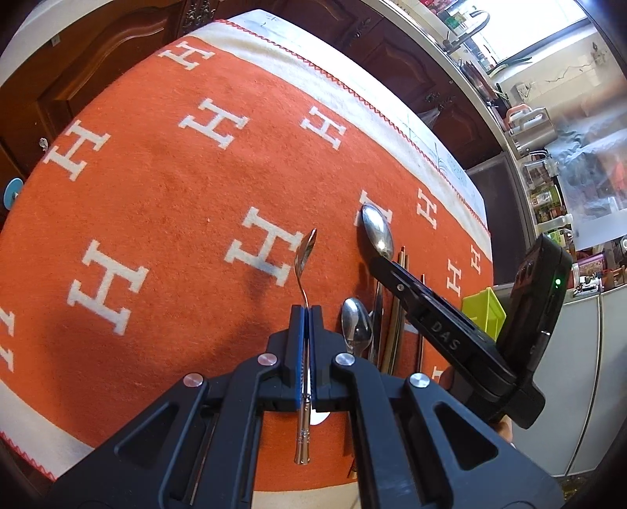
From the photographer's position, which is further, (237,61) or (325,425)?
(237,61)

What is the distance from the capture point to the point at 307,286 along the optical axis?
0.18 m

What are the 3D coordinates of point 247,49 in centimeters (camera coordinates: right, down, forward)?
(-7.2, -23.6, 21.1)

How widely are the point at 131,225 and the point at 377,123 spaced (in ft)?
1.03

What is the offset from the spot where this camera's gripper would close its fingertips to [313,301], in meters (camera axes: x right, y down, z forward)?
(0.005, 0.007, 0.048)

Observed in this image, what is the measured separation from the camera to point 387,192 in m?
0.26

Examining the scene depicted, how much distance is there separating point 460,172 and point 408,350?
425 millimetres

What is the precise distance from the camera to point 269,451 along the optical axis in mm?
128

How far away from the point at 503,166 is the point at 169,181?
1142mm

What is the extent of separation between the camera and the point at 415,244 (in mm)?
264

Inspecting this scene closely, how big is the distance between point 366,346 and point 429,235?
17.9 centimetres

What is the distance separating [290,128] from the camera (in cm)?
21.0

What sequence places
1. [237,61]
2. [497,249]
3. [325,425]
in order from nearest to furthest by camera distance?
[325,425] → [237,61] → [497,249]

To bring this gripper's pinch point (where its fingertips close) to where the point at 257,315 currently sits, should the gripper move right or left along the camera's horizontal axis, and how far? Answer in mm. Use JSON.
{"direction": "left", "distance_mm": 33}

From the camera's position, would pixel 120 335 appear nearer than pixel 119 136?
Yes

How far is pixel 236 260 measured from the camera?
0.16 meters

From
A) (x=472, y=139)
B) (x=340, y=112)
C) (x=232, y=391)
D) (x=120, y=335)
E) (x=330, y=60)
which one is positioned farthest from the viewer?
(x=472, y=139)

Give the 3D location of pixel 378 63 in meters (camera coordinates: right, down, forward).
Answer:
(0.249, -0.641, 0.639)

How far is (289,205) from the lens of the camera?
18.9cm

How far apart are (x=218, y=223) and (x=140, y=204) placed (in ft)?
0.19

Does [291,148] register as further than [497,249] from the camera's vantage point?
No

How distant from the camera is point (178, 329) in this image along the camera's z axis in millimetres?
126

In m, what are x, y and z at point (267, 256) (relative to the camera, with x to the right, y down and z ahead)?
(-0.028, 0.007, 0.169)

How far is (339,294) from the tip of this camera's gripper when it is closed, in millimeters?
67

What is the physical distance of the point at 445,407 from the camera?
47 mm

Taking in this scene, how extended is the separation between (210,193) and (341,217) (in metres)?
0.11

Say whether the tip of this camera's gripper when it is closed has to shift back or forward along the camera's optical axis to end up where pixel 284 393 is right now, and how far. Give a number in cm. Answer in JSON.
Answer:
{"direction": "back", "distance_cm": 6.8}
